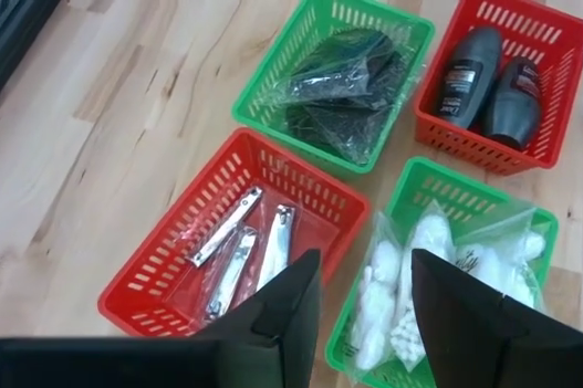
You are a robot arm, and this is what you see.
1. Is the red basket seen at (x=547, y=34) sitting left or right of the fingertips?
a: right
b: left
a: right
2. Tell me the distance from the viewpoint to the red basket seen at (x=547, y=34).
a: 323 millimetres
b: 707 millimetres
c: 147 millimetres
a: 323 millimetres
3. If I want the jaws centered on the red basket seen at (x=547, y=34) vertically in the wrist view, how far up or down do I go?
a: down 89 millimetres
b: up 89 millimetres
b: up 89 millimetres
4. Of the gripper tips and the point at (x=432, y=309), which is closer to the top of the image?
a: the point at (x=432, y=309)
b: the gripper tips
b: the gripper tips
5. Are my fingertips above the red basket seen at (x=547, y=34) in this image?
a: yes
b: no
b: no
